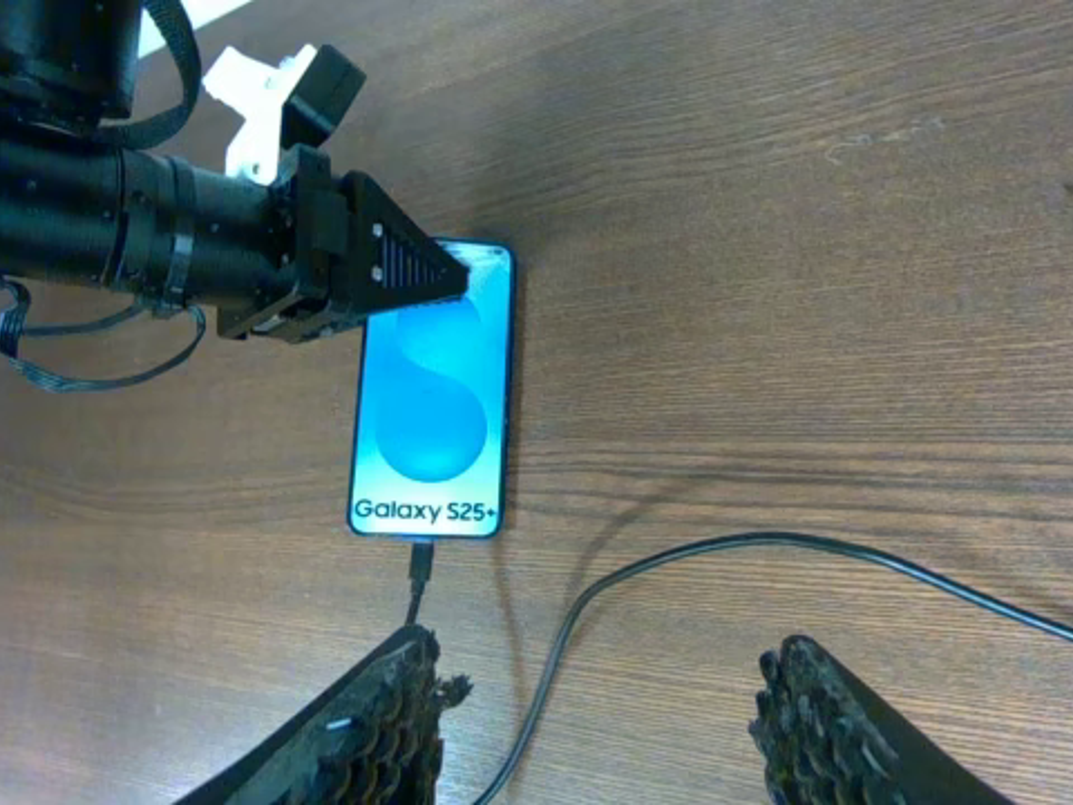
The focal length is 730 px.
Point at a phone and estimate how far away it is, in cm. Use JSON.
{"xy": [434, 365], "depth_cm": 37.2}
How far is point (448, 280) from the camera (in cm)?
36.5
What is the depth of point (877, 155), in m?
0.318
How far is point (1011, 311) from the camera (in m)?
0.280
